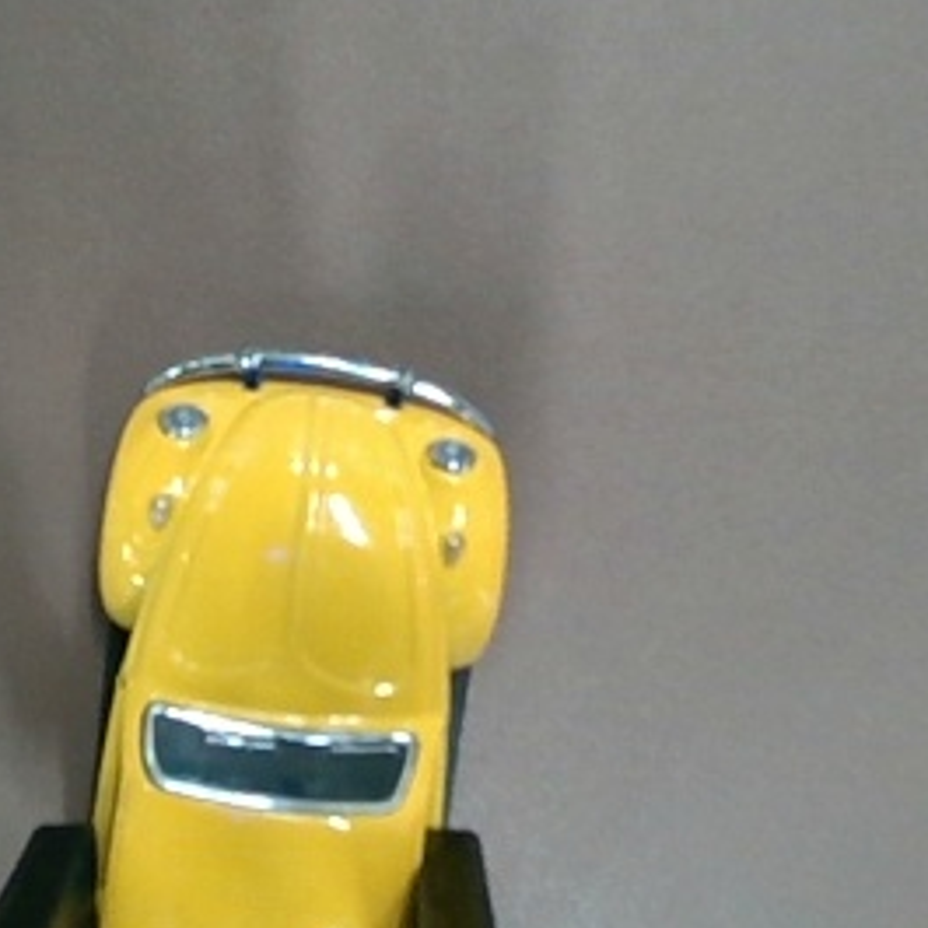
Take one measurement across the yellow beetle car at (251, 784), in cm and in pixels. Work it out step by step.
Physical span ≈ 3.8 cm
Edges: (98, 777), (444, 795)
Span in the image = √((444 - 98)² + (795 - 777)²) = 346 px
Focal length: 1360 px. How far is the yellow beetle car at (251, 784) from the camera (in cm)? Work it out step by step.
Distance = focal length × physical span / span in the image = 1360 × 3.8 / 346 = 14.9 cm
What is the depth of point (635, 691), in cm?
18.0
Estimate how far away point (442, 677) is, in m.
0.15
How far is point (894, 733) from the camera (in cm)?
18.3
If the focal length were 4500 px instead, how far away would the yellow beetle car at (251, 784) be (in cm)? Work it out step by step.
Distance = focal length × physical span / span in the image = 4500 × 3.8 / 346 = 49.4 cm
